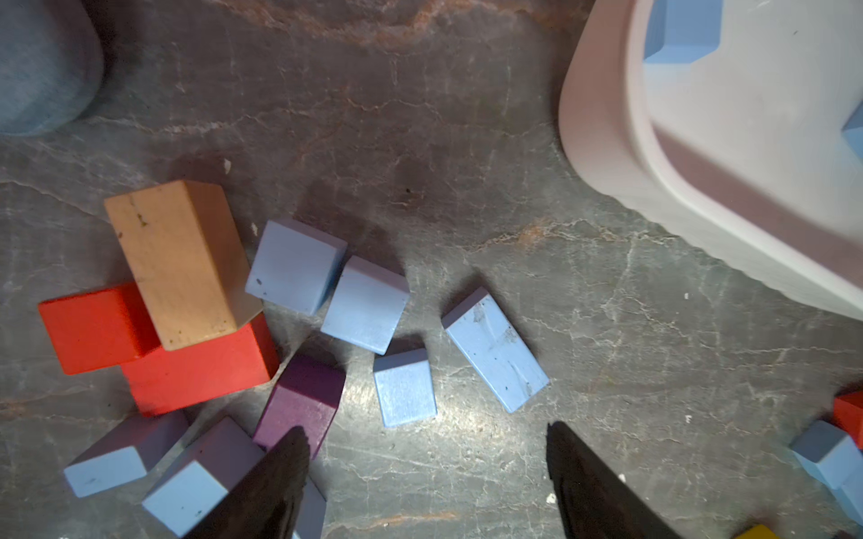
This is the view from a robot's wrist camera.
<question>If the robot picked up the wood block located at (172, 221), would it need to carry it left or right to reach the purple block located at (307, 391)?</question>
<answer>right</answer>
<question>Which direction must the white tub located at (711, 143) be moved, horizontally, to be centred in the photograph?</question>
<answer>left</answer>
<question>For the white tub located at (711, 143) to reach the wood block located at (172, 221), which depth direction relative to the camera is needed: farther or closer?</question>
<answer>closer</answer>
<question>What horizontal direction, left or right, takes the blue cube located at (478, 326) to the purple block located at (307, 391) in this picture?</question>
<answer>left</answer>
